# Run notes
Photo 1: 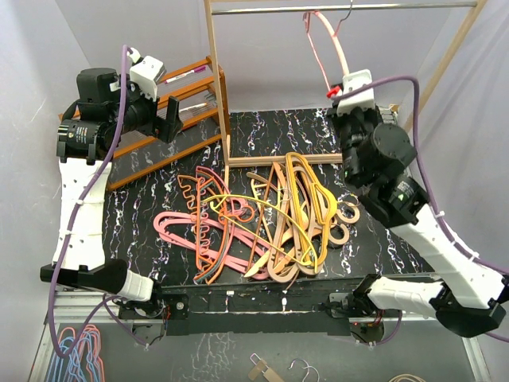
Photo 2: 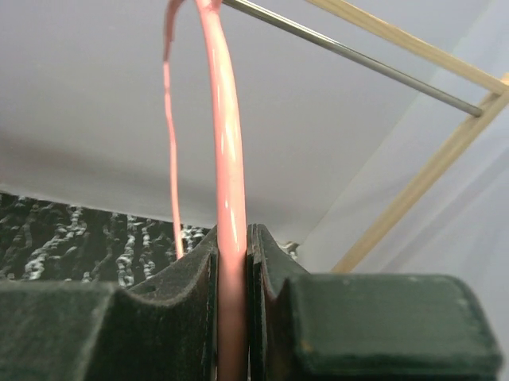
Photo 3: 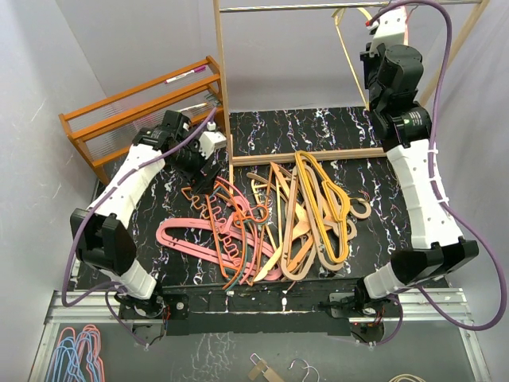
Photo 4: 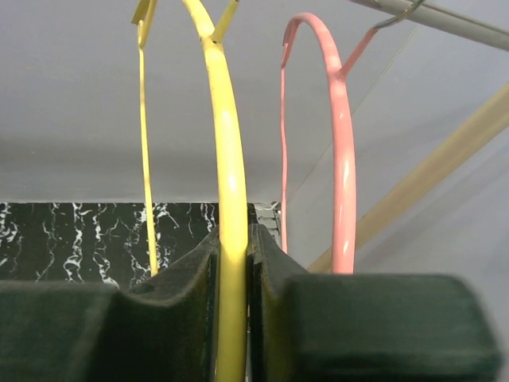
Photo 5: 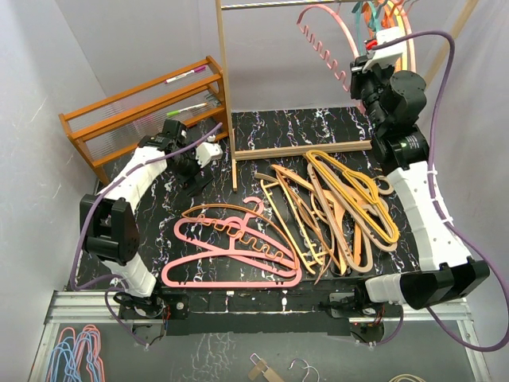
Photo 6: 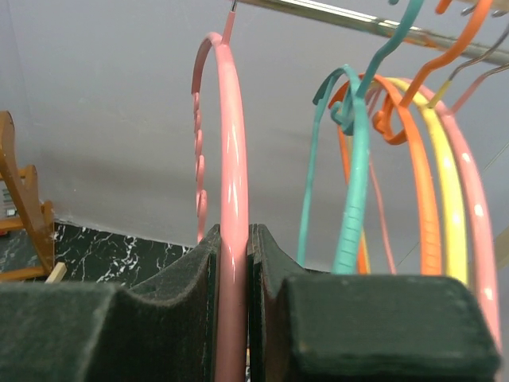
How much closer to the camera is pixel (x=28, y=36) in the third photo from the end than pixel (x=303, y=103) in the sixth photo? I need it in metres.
0.110
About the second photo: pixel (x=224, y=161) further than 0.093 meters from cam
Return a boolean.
true
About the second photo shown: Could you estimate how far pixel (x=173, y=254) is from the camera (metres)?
0.729
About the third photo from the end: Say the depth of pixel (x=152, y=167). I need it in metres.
0.617
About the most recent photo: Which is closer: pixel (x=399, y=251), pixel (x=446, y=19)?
pixel (x=446, y=19)
